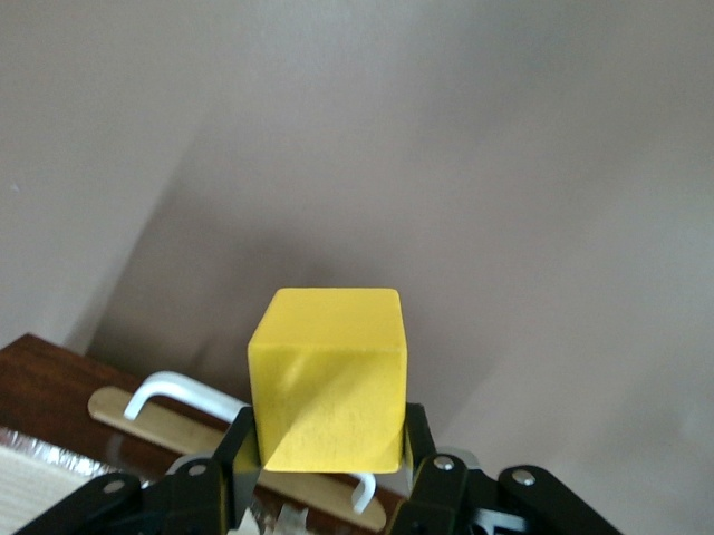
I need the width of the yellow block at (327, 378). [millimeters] 48 millimeters
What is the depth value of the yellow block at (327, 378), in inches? 5.1 inches
